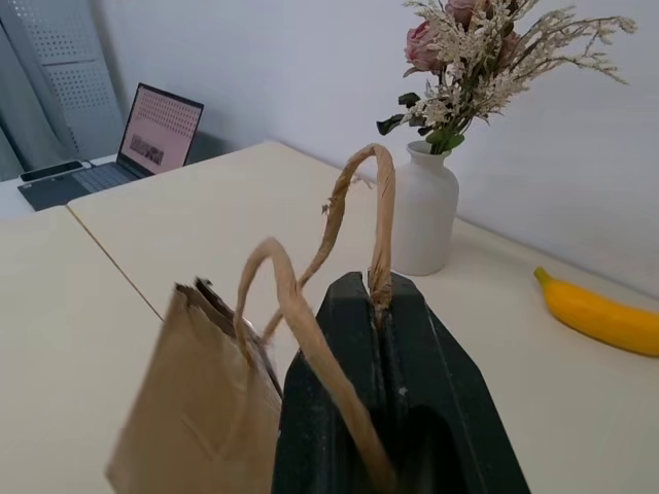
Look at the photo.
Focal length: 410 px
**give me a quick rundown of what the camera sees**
A brown paper bag with twisted handles is close to the camera, with dark gripper fingers in front of it. Behind it on a pale tabletop are a white vase of flowers and a yellow banana. An open laptop sits further back on the left, near a grey perforated panel.

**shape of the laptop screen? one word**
Rectangular

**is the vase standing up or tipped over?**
Standing upright

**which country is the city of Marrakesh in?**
Morocco

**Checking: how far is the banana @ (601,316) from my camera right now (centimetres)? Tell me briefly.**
It's roughly 38.3 centimetres from the lens.

